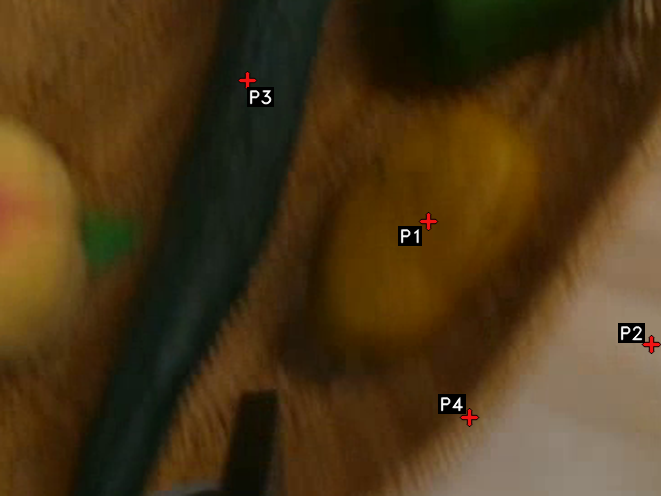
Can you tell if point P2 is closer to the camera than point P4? no
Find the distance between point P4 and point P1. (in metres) ~0.062 meters
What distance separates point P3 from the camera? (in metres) Maybe 0.366 meters.
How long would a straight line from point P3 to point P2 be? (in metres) 0.166 meters or so.
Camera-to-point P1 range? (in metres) Point P1 sits about 0.342 meters away.
